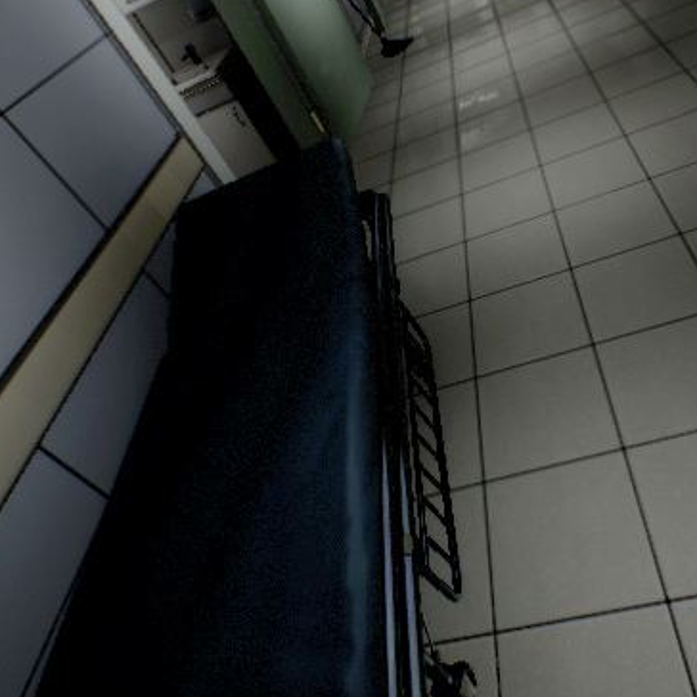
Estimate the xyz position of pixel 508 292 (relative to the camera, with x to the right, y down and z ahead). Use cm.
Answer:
(77, -27, 280)

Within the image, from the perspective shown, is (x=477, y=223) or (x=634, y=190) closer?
(x=634, y=190)

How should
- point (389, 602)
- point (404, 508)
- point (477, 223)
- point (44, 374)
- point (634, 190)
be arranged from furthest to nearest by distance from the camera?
1. point (477, 223)
2. point (634, 190)
3. point (44, 374)
4. point (404, 508)
5. point (389, 602)

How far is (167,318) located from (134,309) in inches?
6.6

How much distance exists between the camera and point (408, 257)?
3.40 m

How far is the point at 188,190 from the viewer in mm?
2787

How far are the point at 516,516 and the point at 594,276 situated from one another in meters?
1.16

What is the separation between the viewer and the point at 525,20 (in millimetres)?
5143

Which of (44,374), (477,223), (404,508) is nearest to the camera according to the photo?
(404,508)

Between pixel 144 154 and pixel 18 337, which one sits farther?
pixel 144 154

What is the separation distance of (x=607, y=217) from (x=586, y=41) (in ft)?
7.59

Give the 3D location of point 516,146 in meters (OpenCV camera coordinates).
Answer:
(1.08, -1.29, 3.69)

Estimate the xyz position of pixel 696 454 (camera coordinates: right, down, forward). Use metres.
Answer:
(1.11, 0.34, 1.85)

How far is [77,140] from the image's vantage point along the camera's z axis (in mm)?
2342

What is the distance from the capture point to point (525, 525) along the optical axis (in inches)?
79.0

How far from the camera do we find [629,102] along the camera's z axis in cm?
341

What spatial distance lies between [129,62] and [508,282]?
1.96 m

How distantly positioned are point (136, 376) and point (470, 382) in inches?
49.8

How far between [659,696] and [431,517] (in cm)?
88

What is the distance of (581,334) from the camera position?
7.91ft

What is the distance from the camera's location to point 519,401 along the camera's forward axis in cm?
235

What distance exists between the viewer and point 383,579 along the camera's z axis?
1.31 m

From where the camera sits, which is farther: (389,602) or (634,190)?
(634,190)
